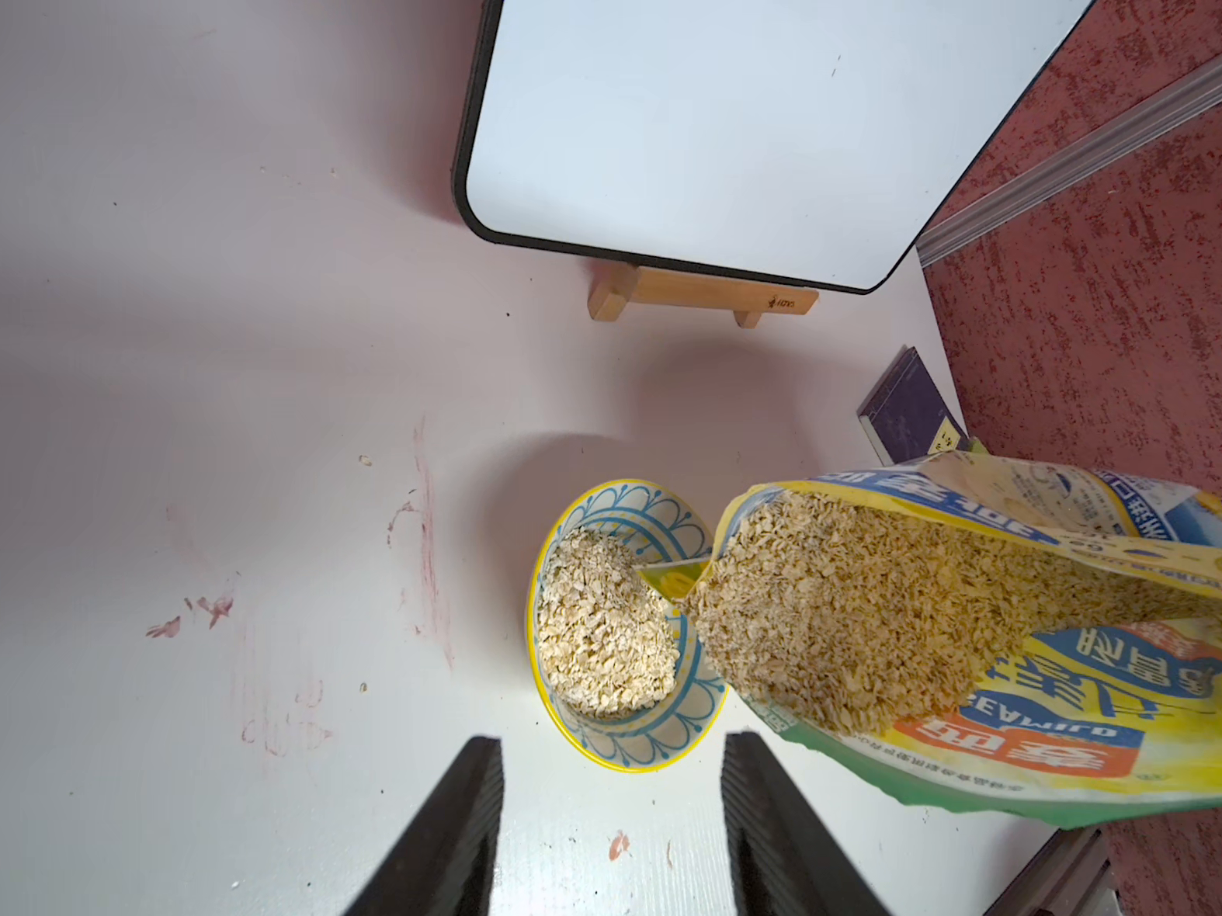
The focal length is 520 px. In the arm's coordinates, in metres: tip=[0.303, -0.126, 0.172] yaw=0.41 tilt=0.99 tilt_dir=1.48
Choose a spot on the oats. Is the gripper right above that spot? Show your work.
Oats: pixel (841, 605)
Going straight down, the gripper lands at: (384, 711)
Offset right in the picture ~ 0.122 m
Offset up in the picture ~ 0.034 m
Picture right, in the arm's axes = (cos(yaw), sin(yaw)) = (cos(0.41), sin(0.41)) = (0.917, 0.399)
Picture up, in the arm's axes = (-sin(yaw), cos(yaw)) = (-0.399, 0.917)
Move = offset right * picture right + offset up * picture up = 0.122 * (0.917, 0.399) + 0.034 * (-0.399, 0.917) = (0.098, 0.080) m
New position = tip + move = (0.303, -0.126) + (0.098, 0.080) = (0.401, -0.046) m
Length of the move = sqrt(0.098**2 + 0.080**2) = 0.127 m
Lined up (within 0.02 m)? 0.127 >= 0.02, so no
